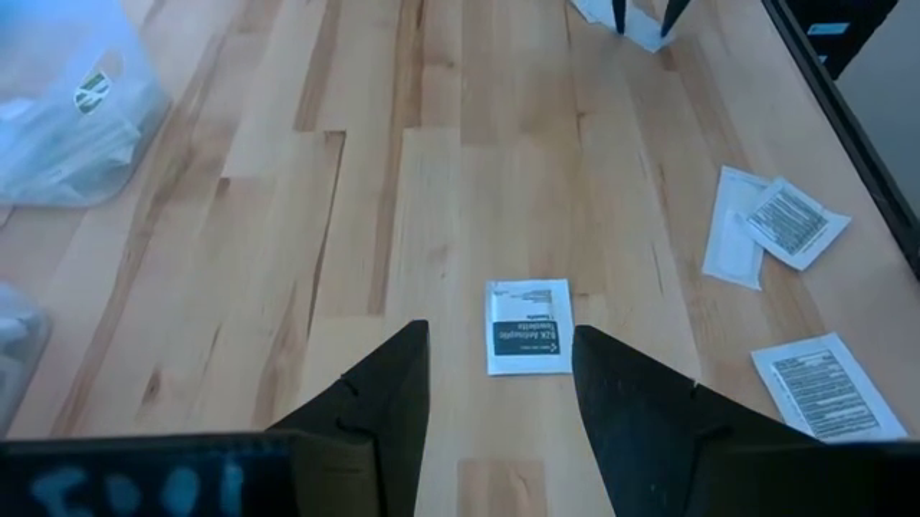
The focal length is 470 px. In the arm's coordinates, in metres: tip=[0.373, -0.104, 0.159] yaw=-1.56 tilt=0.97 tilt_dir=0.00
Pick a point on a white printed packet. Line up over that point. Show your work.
White printed packet: at (794, 227)
Spot straight below the gripper: (484, 473)
Error right in the picture ≈ 0.200 m
Error up in the picture ≈ 0.140 m
Picture right, in the arm's axes = (cos(yaw), sin(yaw)) = (cos(-1.56), sin(-1.56)) = (0.011, -1.000)
Picture up, in the arm's axes = (-sin(yaw), cos(yaw)) = (1.000, 0.011)
Move = error right × picture right + error up × picture up = 0.200 × (0.011, -1.000) + 0.140 × (1.000, 0.011) = (0.142, -0.198) m
Goal = tip + move = (0.373, -0.104) + (0.142, -0.198) = (0.515, -0.302) m
Distance to move = √(0.142² + (-0.198)²) = 0.244 m
Lined up before the move (within 0.02 m)? 0.244 ≥ 0.02, so no
